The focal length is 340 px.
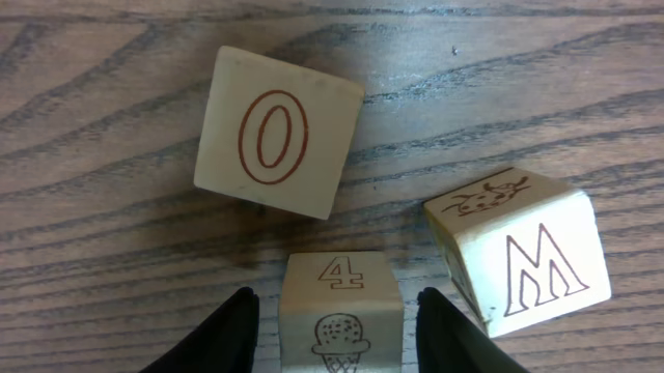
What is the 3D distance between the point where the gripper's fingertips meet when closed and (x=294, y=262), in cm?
1.7

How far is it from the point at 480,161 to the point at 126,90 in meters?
0.11

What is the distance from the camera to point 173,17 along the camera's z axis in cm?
9.1

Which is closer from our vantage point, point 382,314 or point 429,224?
point 382,314

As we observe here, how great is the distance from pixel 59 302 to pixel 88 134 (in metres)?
0.06

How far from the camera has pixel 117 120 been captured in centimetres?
9.8

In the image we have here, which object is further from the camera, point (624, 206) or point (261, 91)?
point (624, 206)

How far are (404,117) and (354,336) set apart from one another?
0.199 feet

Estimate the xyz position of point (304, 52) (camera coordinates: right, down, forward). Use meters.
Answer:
(-0.008, -0.038, 0.094)

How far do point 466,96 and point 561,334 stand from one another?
9.0 centimetres

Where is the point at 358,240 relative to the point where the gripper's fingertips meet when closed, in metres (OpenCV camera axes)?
(0.009, -0.017, 0.012)

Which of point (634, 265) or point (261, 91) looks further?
point (634, 265)

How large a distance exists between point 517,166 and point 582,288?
0.127 ft

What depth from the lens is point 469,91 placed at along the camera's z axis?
9.6cm

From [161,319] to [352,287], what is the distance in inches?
2.84

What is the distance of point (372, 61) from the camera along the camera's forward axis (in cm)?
9.4

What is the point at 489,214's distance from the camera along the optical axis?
0.08m

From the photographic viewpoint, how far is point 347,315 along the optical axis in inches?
3.11

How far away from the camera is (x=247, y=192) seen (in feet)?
0.23

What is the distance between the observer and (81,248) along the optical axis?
107mm

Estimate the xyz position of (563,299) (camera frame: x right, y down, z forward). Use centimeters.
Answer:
(5.4, 2.7, 7.9)

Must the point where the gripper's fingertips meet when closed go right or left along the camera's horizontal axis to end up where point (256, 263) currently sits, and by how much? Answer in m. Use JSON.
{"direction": "left", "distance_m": 0.024}

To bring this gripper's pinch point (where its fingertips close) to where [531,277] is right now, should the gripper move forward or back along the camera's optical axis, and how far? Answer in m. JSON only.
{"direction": "back", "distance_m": 0.018}

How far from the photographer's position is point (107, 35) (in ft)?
0.30

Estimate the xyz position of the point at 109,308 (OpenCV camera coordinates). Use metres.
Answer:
(-0.076, 0.041, 0.113)
